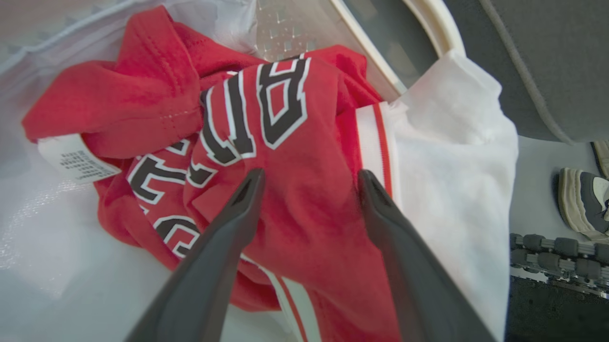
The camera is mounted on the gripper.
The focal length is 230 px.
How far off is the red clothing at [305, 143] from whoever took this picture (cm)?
~10.2 centimetres
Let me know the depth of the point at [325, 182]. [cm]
~9.9 centimetres
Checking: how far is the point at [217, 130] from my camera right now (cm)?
~11.1 centimetres
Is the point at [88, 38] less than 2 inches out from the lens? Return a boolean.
False
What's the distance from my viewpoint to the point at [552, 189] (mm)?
~505 millimetres
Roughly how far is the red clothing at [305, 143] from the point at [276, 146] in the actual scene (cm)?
~1.4 centimetres
